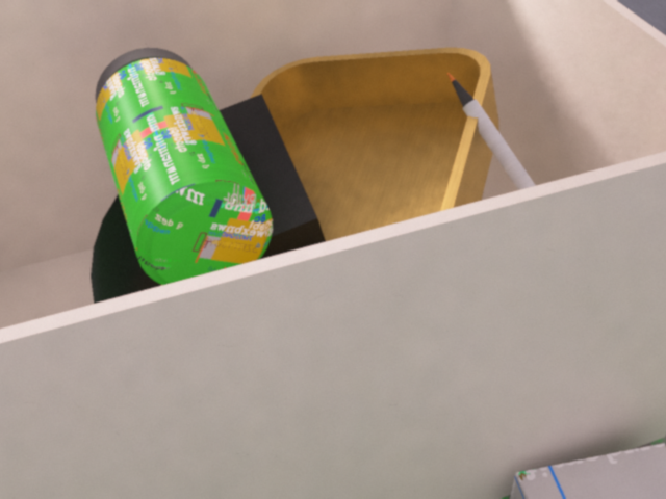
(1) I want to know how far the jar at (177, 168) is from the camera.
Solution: 381 millimeters
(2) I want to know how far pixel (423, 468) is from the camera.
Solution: 415 millimeters
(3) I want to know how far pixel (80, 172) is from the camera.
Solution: 580 millimeters
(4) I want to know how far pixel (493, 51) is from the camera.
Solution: 559 millimeters
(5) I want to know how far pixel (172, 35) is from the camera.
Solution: 540 millimeters
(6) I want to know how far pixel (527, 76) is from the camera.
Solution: 527 millimeters
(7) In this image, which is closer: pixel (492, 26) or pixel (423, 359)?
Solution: pixel (423, 359)
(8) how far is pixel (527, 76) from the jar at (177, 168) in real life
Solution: 253 millimeters
